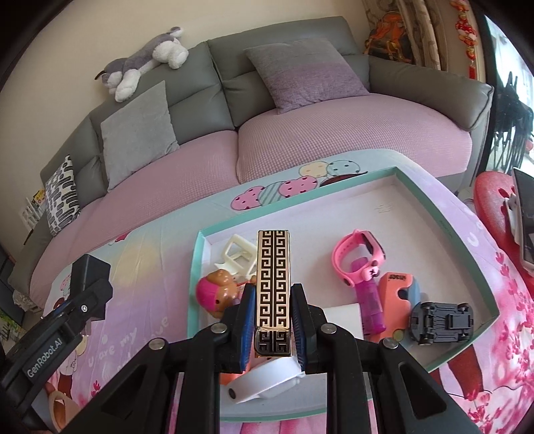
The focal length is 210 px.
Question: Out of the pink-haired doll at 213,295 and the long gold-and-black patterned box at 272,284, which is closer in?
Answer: The long gold-and-black patterned box is nearer.

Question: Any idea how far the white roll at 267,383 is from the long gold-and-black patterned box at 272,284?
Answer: Best guess: 3.0 in.

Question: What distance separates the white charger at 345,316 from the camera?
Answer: Roughly 5.8 in.

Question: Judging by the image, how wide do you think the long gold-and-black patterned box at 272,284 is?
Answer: 0.7 in

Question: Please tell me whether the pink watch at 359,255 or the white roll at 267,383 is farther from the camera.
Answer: Farther: the pink watch

